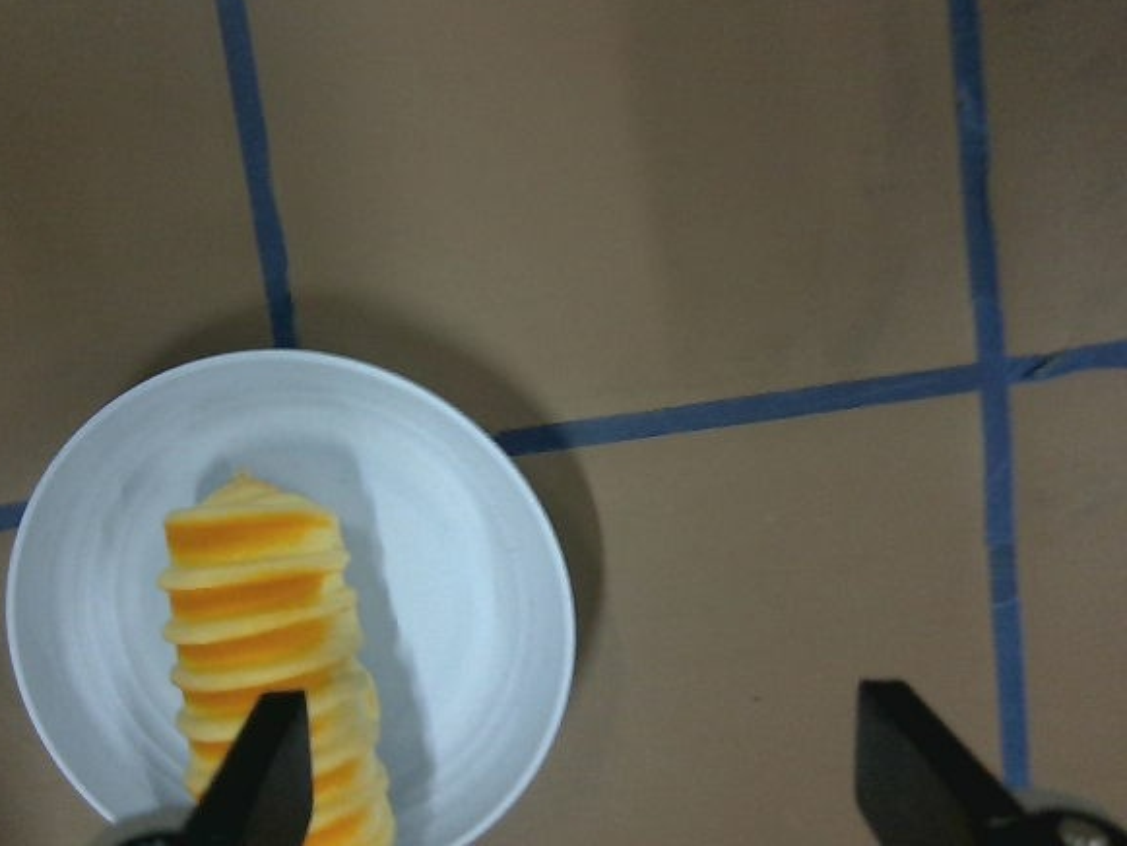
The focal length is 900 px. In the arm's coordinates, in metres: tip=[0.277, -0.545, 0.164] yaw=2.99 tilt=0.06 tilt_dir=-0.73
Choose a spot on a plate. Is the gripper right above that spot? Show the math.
Plate: pixel (456, 573)
Where the gripper would land: (567, 501)
Gap right in the picture ≈ -0.041 m
Gap up in the picture ≈ -0.025 m
Picture right, in the arm's axes = (cos(yaw), sin(yaw)) = (cos(2.99), sin(2.99)) = (-0.989, 0.151)
Picture up, in the arm's axes = (-sin(yaw), cos(yaw)) = (-0.151, -0.989)
Move = gap right × picture right + gap up × picture up = -0.041 × (-0.989, 0.151) + (-0.025) × (-0.151, -0.989) = (0.044, 0.019) m
Target = tip + move = (0.277, -0.545) + (0.044, 0.019) = (0.321, -0.526) m
Distance to move = √(0.044² + 0.019²) = 0.048 m
Lined up (within 0.02 m)? 0.048 ≥ 0.02, so no
